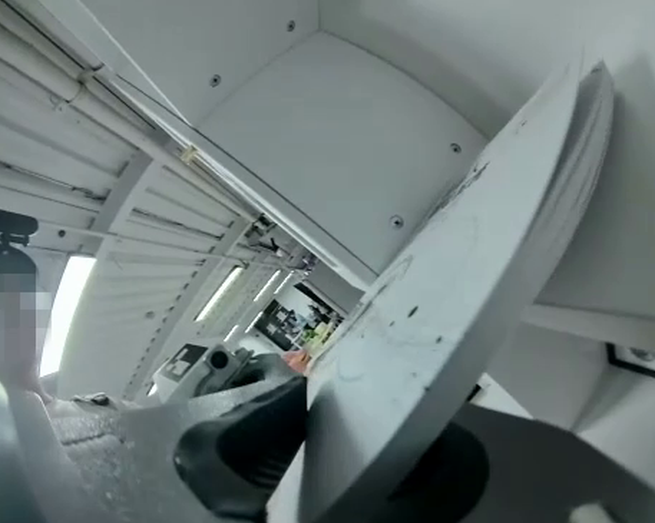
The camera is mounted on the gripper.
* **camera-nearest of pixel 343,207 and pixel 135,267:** pixel 343,207
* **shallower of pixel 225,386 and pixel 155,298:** pixel 225,386
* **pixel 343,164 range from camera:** 22.7 centimetres
